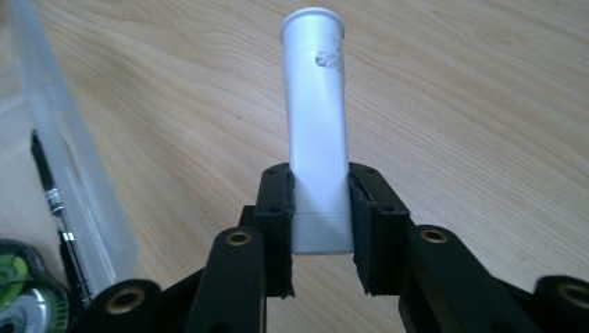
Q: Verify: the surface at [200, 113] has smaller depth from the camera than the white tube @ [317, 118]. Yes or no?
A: No
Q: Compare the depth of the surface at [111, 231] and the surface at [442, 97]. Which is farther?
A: The surface at [442, 97]
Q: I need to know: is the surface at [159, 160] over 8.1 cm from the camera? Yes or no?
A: Yes
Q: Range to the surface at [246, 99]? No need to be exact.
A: About 22 cm
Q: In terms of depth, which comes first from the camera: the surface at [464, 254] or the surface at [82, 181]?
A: The surface at [464, 254]
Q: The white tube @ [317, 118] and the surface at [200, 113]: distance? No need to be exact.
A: About 14 cm
